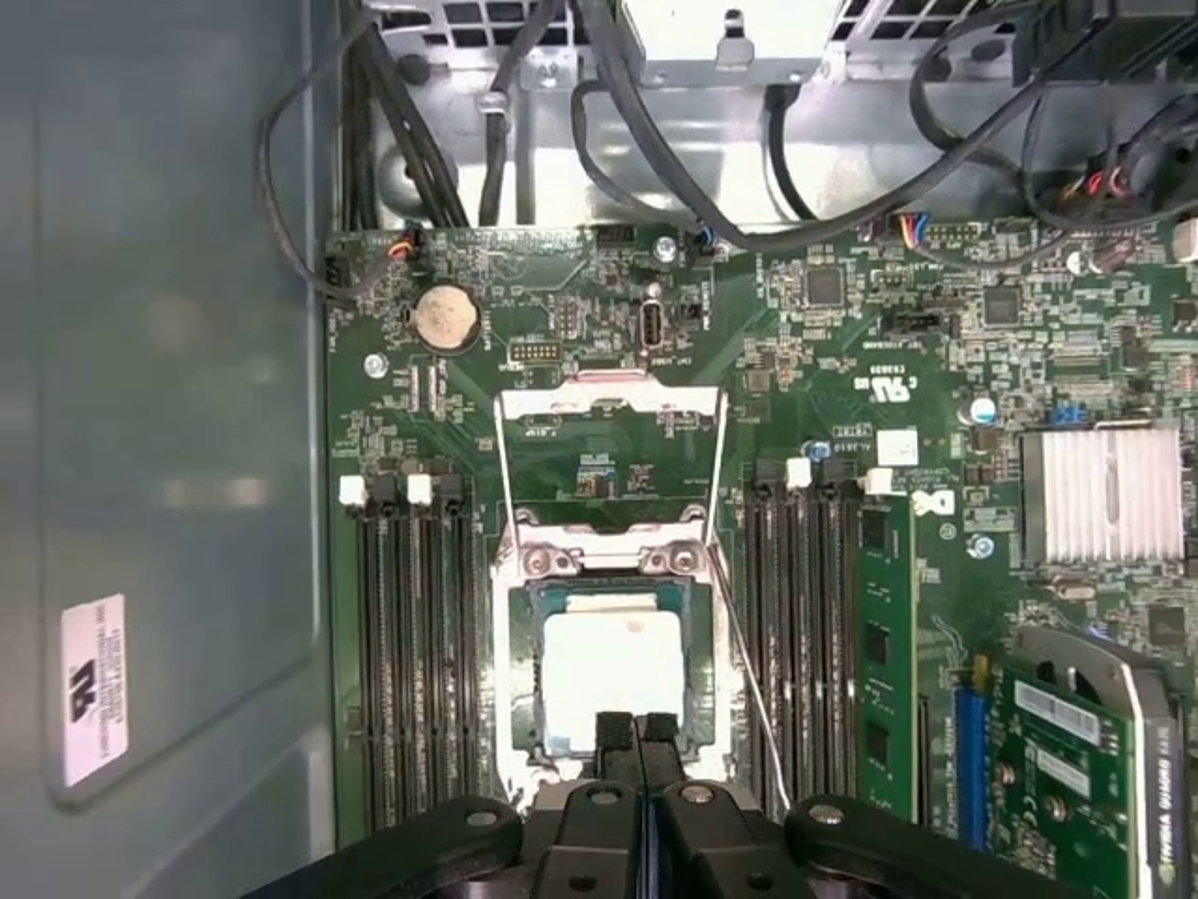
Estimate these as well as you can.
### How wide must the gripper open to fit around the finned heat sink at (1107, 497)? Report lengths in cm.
I'd say 4.7 centimeters.

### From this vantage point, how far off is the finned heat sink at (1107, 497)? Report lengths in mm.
Maybe 231 millimeters.

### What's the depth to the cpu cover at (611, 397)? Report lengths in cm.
Depth: 23.9 centimeters.

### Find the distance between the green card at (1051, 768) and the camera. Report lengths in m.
It's 0.195 meters away.

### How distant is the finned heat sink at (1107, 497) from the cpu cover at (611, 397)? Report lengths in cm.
15.9 centimeters

